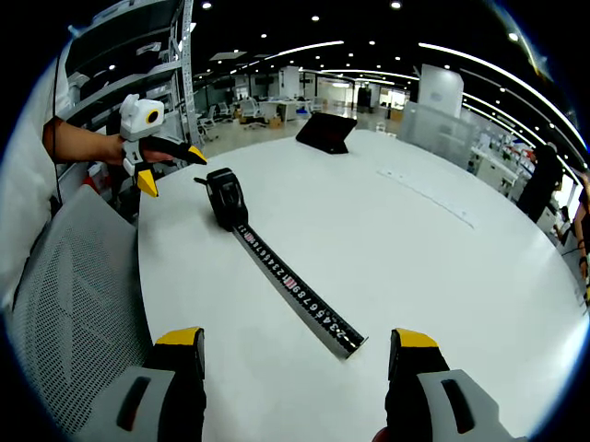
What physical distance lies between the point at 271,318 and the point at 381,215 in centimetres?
24.9

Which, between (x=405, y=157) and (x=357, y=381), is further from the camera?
(x=405, y=157)

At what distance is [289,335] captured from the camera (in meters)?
0.177

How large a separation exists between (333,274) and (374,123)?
4646 millimetres

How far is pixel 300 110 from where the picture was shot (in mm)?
3928

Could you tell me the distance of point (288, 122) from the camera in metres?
3.769

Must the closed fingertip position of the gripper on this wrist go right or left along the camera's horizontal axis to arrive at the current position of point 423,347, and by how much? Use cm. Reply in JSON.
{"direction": "right", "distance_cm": 6.3}

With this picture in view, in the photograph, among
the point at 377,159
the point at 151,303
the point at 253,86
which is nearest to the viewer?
the point at 151,303

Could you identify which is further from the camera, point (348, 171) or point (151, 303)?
point (348, 171)

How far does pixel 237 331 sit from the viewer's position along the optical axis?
178 millimetres

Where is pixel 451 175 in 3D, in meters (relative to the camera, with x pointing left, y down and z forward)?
(-0.545, -0.210, 0.512)

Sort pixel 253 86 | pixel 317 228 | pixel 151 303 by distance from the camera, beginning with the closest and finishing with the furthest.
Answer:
1. pixel 151 303
2. pixel 317 228
3. pixel 253 86

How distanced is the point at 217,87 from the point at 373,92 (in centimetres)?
448.6

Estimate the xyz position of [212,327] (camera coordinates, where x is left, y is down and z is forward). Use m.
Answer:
(0.092, 0.100, 0.179)

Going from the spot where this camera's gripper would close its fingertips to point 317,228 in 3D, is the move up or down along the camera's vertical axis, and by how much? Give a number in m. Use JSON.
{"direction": "up", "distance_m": 0.070}

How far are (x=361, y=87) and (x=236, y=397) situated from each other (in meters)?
6.409

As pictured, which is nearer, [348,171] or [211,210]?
[211,210]

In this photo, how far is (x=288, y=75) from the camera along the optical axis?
416.0 cm

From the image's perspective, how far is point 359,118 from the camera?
395.4cm

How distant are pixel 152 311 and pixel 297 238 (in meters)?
0.227

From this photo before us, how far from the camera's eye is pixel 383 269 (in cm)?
23.7

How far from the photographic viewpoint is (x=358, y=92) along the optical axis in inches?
173.87

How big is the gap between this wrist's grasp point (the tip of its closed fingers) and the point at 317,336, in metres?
0.066

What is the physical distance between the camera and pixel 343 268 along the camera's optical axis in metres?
0.240

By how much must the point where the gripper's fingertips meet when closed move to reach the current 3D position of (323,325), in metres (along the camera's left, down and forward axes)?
(-0.021, 0.029, 0.053)

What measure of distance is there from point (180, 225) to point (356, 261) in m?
0.303

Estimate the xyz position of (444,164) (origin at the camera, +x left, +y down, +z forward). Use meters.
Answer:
(-0.603, -0.288, 0.595)
